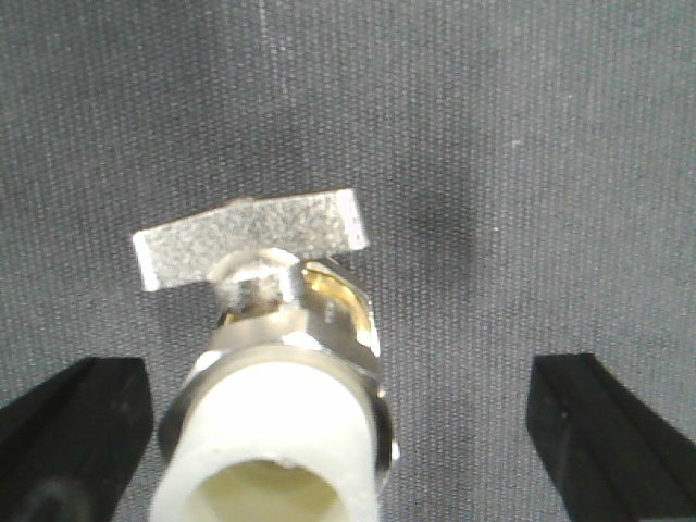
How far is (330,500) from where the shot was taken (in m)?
0.083

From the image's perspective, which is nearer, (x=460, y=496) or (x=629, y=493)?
(x=629, y=493)

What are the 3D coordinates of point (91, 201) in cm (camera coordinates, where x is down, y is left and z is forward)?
(-0.9, 6.3, 14.0)

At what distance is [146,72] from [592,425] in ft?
0.397

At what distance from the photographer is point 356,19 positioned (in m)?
0.130

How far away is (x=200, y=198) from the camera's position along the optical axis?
139 millimetres

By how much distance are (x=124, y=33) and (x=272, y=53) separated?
36 mm

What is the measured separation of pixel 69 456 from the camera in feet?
0.252

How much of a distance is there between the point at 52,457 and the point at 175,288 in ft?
0.231

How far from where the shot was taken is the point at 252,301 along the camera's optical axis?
91 millimetres

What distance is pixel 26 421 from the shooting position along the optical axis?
78 mm

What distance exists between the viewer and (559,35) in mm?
133

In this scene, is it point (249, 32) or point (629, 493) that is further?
point (249, 32)

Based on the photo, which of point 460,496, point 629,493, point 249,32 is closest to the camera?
point 629,493

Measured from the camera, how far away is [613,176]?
14.1cm

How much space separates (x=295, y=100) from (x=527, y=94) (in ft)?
0.192

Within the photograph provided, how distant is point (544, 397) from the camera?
94mm

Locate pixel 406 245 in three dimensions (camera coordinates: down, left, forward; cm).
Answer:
(0.2, -1.9, 14.4)

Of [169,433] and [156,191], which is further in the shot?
[156,191]

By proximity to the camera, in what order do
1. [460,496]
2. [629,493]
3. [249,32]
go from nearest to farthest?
[629,493] → [249,32] → [460,496]

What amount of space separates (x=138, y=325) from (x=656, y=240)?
0.464ft

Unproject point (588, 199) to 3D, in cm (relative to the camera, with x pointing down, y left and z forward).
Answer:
(-1.0, -6.7, 14.2)

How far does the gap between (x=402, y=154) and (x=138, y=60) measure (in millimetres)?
69
